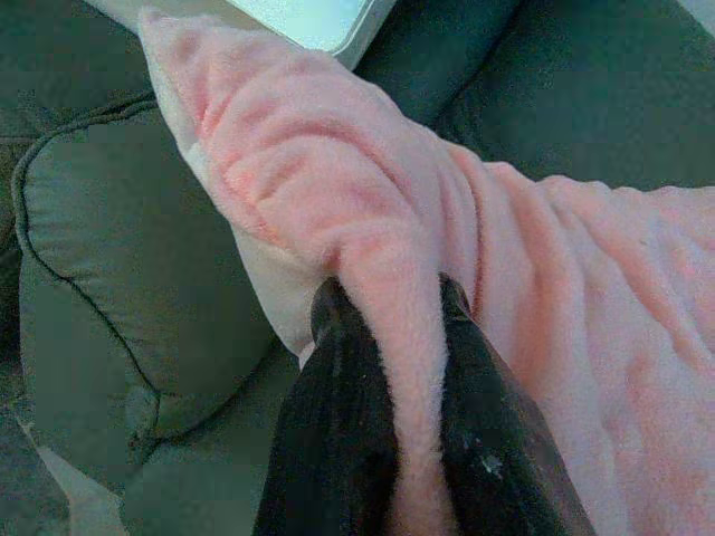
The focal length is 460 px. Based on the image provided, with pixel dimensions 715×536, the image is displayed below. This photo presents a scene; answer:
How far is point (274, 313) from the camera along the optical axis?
0.12 m

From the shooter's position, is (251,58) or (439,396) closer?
(439,396)

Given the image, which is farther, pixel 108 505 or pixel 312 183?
pixel 108 505

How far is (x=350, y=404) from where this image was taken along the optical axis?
5.9 cm

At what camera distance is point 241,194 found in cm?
9.8

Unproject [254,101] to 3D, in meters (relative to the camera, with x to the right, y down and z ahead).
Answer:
(-0.026, -0.041, 0.108)

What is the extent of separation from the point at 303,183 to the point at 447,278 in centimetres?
3.3

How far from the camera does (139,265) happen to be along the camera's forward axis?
323mm

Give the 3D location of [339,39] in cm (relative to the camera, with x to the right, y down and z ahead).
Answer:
(-1.7, -17.5, 33.9)

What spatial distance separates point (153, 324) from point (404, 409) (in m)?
0.30

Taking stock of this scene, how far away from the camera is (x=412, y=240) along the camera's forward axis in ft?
0.25

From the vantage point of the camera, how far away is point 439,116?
2.484ft

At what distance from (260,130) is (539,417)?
0.08 meters

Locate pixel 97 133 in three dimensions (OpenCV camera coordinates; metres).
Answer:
(-0.202, -0.106, 0.344)

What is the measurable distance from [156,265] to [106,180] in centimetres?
7.2

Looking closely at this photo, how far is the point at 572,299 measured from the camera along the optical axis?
0.11m

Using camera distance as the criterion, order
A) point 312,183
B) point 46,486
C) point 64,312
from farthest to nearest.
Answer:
point 46,486, point 64,312, point 312,183

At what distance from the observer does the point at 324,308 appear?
74 mm

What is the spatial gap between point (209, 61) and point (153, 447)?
0.38m

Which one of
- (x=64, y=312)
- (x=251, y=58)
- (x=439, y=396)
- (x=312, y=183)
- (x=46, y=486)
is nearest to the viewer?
(x=439, y=396)

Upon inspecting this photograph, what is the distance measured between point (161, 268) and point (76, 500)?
2.021 feet

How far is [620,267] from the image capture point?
0.14 meters

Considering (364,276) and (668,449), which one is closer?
(364,276)
